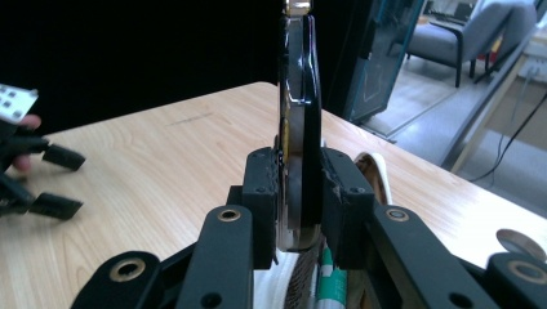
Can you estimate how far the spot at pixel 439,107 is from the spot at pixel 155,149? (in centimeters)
247.5
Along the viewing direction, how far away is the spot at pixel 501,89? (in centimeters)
124.1
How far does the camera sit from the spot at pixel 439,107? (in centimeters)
230.8
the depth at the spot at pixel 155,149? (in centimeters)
41.9
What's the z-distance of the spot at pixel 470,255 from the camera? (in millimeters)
314
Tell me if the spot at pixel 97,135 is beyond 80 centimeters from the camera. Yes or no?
No.
